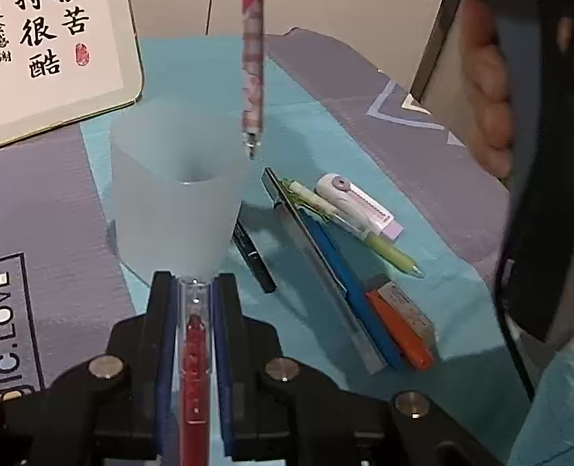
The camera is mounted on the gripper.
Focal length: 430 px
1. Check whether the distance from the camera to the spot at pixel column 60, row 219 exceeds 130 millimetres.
yes
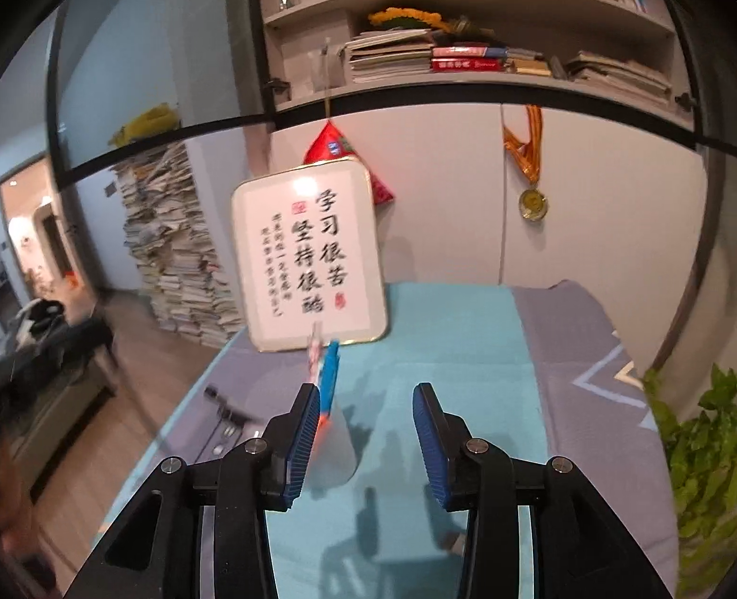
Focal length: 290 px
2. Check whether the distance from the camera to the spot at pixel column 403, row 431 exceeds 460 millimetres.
no
